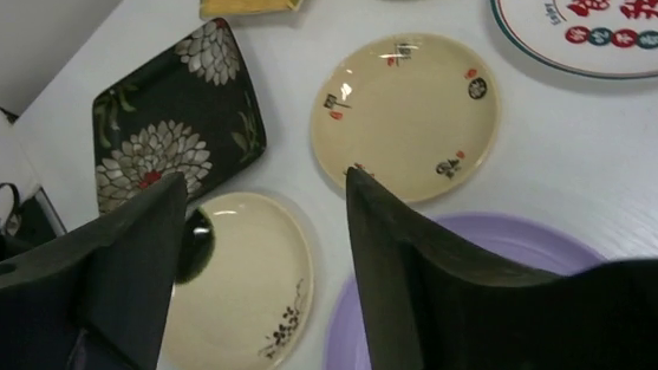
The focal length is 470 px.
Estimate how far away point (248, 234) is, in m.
0.396
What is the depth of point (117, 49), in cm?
60.6
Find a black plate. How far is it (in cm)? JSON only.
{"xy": [168, 117], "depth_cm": 49.1}
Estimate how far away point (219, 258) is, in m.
0.400
